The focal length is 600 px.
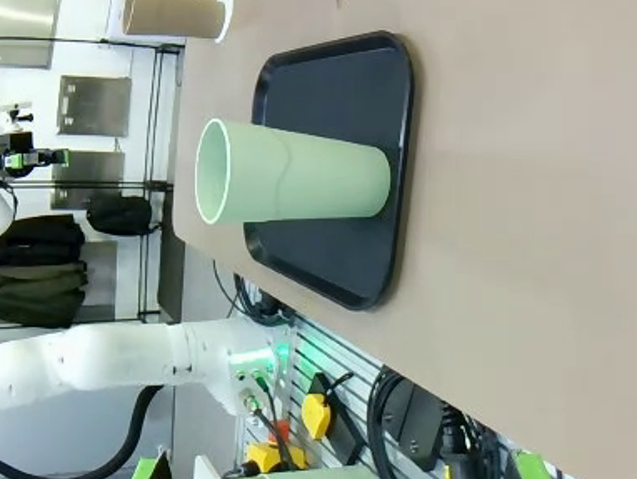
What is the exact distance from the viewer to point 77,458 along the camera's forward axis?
448.5 cm

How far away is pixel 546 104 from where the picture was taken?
0.387m

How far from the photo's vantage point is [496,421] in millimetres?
419

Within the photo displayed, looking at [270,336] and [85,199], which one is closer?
[270,336]

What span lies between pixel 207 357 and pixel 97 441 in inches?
163.25

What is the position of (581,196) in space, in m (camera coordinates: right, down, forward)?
(0.168, -0.031, 0.362)

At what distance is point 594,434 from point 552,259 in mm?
119

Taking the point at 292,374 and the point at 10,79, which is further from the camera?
the point at 10,79

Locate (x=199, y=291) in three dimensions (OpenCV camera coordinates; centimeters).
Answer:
(-77.6, 32.9, 385.7)

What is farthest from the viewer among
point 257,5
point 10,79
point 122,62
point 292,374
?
point 122,62

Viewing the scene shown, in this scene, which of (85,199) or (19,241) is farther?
(85,199)

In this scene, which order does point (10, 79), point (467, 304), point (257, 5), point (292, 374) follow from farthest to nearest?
1. point (10, 79)
2. point (292, 374)
3. point (257, 5)
4. point (467, 304)

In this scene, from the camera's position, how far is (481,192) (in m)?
0.442

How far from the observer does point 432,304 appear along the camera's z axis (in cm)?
48.9

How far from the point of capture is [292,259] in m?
0.711

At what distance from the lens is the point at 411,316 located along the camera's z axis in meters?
0.515

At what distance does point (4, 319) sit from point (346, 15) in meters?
4.026

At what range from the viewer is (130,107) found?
4236 mm

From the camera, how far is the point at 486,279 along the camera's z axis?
43.6cm

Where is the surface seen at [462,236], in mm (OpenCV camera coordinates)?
(112, -4, 459)

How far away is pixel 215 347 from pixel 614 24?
2.764 feet

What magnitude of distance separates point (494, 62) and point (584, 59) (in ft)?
0.277

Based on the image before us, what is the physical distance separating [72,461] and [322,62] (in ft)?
15.661
